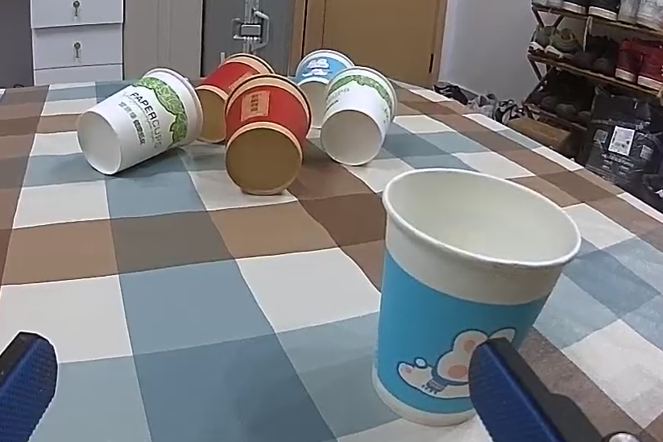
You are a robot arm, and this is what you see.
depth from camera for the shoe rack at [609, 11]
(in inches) 71.0 in.
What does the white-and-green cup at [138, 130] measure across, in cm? 6.7 cm.
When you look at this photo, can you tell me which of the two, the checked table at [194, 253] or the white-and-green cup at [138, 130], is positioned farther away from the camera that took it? The white-and-green cup.
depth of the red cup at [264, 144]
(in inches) 15.1 in.
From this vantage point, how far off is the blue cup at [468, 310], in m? 0.160 m.
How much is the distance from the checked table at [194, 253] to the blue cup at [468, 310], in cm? 19.2 cm.
